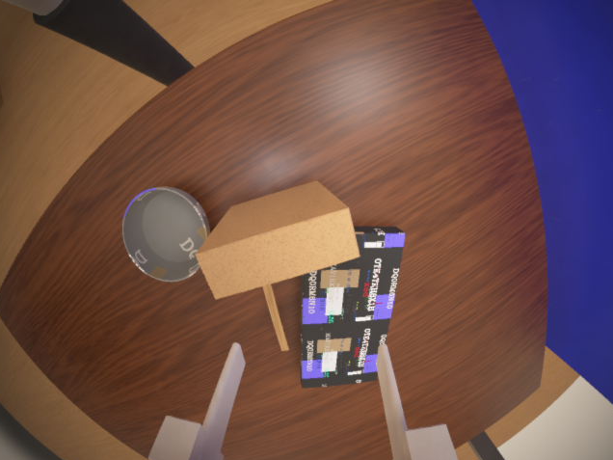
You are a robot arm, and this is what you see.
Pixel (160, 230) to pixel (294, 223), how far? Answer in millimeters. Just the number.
181
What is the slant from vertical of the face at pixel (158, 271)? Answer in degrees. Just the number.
8
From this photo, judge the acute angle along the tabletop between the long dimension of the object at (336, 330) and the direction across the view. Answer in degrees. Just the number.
88
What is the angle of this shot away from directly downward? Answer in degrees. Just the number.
18
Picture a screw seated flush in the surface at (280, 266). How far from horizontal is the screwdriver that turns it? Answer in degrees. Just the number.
90
